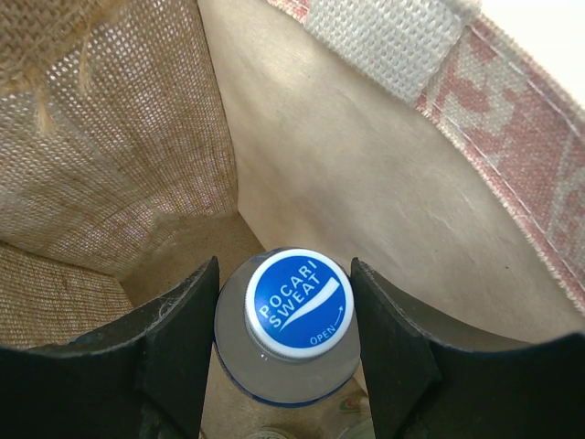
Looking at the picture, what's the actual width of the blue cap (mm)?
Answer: 33 mm
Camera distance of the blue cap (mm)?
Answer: 108 mm
